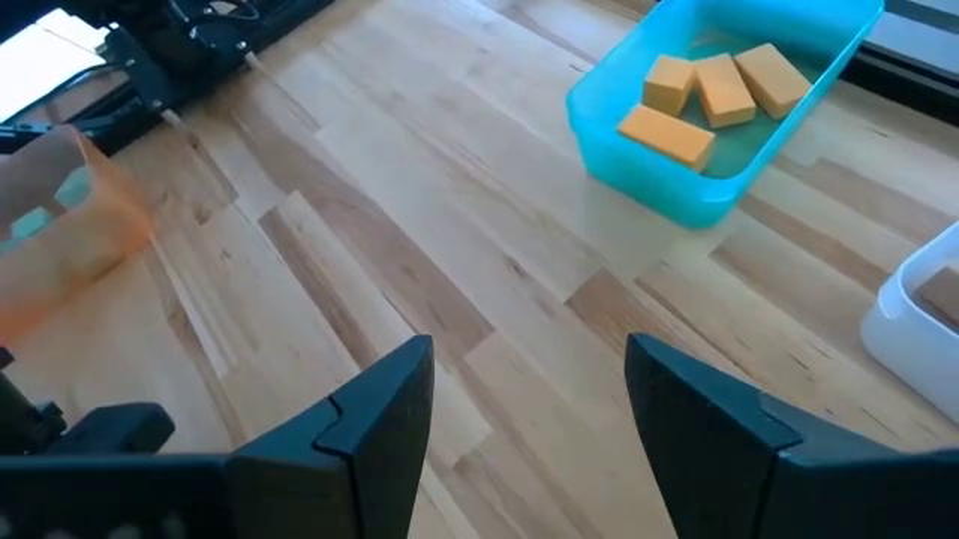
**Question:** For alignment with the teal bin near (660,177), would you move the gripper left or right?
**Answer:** right

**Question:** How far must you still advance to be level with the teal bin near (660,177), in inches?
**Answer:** 8 inches

